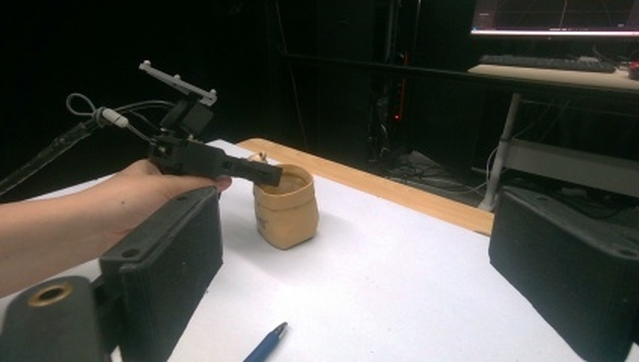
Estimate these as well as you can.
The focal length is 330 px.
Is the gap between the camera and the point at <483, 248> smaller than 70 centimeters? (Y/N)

Y

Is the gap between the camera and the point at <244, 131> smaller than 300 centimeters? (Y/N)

Y

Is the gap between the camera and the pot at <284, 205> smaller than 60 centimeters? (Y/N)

Y

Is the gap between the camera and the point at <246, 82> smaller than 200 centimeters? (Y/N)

Y

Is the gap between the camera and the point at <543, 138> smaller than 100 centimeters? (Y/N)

N

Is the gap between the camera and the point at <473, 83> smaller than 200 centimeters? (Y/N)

Y

